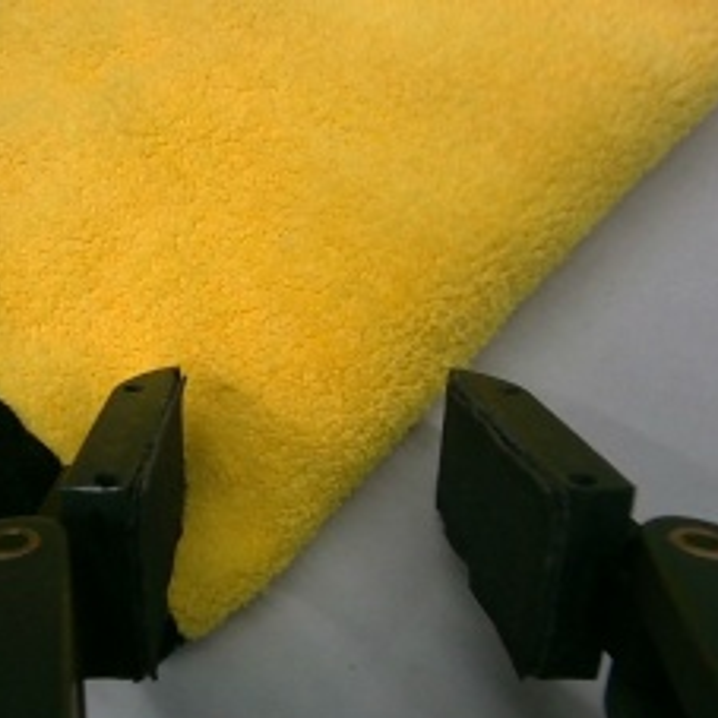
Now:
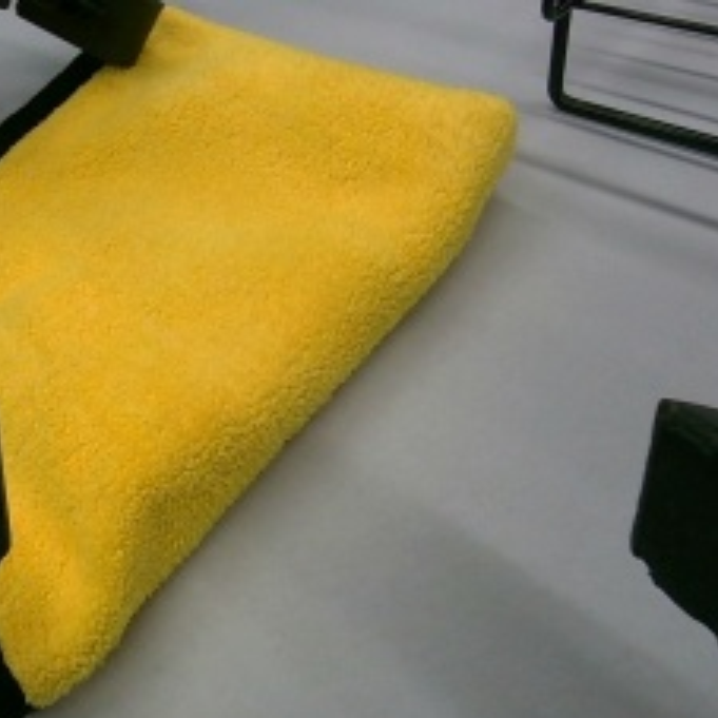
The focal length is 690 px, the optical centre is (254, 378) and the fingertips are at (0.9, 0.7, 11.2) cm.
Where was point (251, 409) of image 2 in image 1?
[474, 263]
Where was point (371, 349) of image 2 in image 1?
[629, 189]
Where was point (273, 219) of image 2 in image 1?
[489, 3]
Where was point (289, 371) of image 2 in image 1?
[526, 213]
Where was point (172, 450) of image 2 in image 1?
[365, 322]
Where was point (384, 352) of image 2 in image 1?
[641, 194]
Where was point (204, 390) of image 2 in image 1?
[406, 239]
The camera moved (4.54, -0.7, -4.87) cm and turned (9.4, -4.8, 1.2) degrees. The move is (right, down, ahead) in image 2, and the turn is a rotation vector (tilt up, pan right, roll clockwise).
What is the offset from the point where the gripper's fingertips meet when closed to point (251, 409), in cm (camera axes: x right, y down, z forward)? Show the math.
Same point in image 1: (474, 263)
Lens distortion: small
With the camera's turn undone = (474, 263) rotated by (-9.4, 4.8, -1.2) degrees = (535, 370)
Parallax in x = 535 - 251 = 284 px
Pixels from centre = 535 - 254 = 281 px
Depth = (focal length * move right - pixels from centre * move ahead) / parallax = (690 * 4.54 - 281 * (-4.87)) / 284 = (3132.6 - (-1368.47)) / 284 = 4501.07 / 284 = 15.8 cm
Right of the camera = (x - centre x) * depth / focal length = (251 - 254) * 15.8 / 690 = -0.1 cm
Down from the camera = (y - centre y) * depth / focal length = (409 - 378) * 15.8 / 690 = 0.7 cm
Offset = (right, down, depth) - fingertips = (-0.1, 0.7, 15.8) - (0.9, 0.7, 11.2) = (-1.0, 0.0, 4.6) cm
Between the fingers? no
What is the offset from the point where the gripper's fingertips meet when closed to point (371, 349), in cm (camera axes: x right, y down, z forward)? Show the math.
Same point in image 1: (629, 189)
Lens distortion: small
With the camera's turn undone = (629, 189) rotated by (-9.4, 4.8, -1.2) degrees = (691, 292)
Parallax in x = 691 - 371 = 320 px
Pixels from centre = 691 - 254 = 437 px
Depth = (focal length * move right - pixels from centre * move ahead) / parallax = (690 * 4.54 - 437 * (-4.87)) / 320 = (3132.6 - (-2128.19)) / 320 = 5260.79 / 320 = 16.4 cm
Right of the camera = (x - centre x) * depth / focal length = (371 - 254) * 16.4 / 690 = 2.8 cm
Down from the camera = (y - centre y) * depth / focal length = (349 - 378) * 16.4 / 690 = -0.7 cm
Offset = (right, down, depth) - fingertips = (2.8, -0.7, 16.4) - (0.9, 0.7, 11.2) = (1.9, -1.4, 5.2) cm
Between the fingers? no
